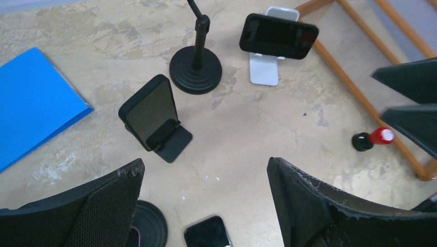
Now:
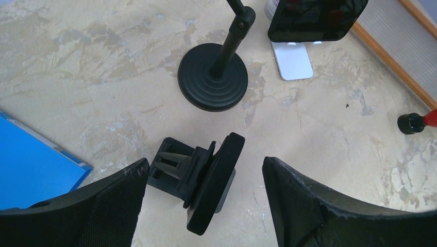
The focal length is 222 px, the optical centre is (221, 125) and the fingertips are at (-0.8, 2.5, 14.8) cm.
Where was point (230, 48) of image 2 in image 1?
[200, 44]
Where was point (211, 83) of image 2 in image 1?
[191, 72]
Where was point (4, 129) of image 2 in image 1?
[49, 71]
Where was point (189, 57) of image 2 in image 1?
[180, 52]
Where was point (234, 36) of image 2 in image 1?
[198, 34]
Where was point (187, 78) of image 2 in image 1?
[174, 66]
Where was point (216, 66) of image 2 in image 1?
[194, 60]
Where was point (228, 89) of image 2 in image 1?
[202, 78]
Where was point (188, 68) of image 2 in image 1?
[177, 59]
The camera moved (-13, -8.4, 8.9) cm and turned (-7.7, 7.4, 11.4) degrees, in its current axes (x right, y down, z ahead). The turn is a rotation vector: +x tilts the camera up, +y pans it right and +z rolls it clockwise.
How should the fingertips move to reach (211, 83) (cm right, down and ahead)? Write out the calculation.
Match in image 1: (191, 72)
Lens distortion: small
Without the rotation = (191, 72) rotated by (7.7, -7.4, -11.4) degrees = (146, 48)
Parallax in x = 146 - 211 = -65 px
Pixels from centre = 146 - 221 = -75 px
Depth = (focal length · move right - pixels from centre · move ahead) / parallax = (222 · (-13) - (-75) · 8.9) / (-65) = (-2886 - (-667.5)) / (-65) = -2218.5 / (-65) = 34.1 cm
Right of the camera = (x - centre x) · depth / focal length = (211 - 221) · 34.1 / 222 = -1.5 cm
Down from the camera = (y - centre y) · depth / focal length = (83 - 125) · 34.1 / 222 = -6.5 cm
From the fingertips = (right, down, depth) - fingertips = (-1.5, -6.5, 34.1) - (-0.8, 2.5, 14.8) = (-0.7, -9.0, 19.3) cm
Between the fingers? no
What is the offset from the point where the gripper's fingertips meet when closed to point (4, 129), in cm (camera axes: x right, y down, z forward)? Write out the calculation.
Match in image 1: (49, 71)
Lens distortion: small
Without the rotation = (49, 71) rotated by (7.7, -7.4, -11.4) degrees = (-22, 74)
Parallax in y = 74 - 129 = -55 px
Pixels from centre = 74 - 125 = -51 px
Depth = (focal length · move down - pixels from centre · move ahead) / parallax = (222 · (-8.4) - (-51) · 8.9) / (-55) = (-1864.8 - (-453.9)) / (-55) = -1410.9 / (-55) = 25.7 cm
Right of the camera ≈ -25.5 cm
Down from the camera ≈ 0.4 cm
From the fingertips = (right, down, depth) - fingertips = (-25.5, 0.4, 25.7) - (-0.8, 2.5, 14.8) = (-24.7, -2.1, 10.9) cm
Between the fingers? no
